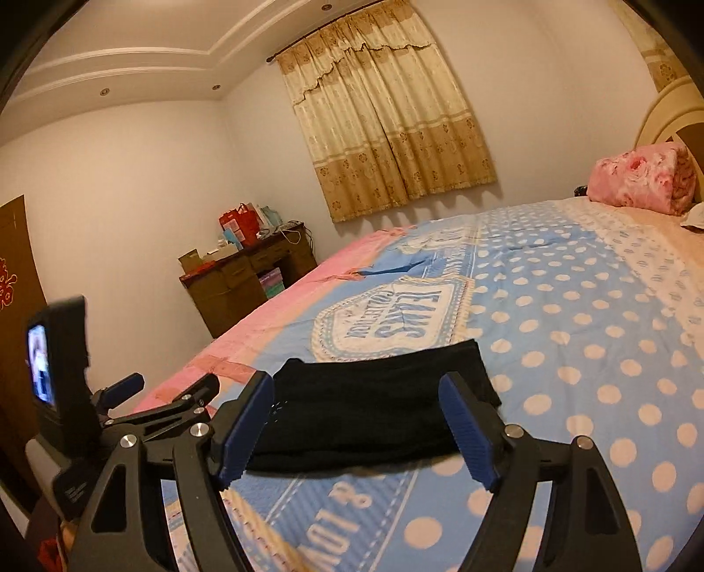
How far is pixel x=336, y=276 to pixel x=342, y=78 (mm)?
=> 2105
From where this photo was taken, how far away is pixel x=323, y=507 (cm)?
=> 21.4
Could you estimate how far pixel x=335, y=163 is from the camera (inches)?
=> 86.9
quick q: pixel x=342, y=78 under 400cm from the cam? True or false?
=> true
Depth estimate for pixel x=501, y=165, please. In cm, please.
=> 172.2
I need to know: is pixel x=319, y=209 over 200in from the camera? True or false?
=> false
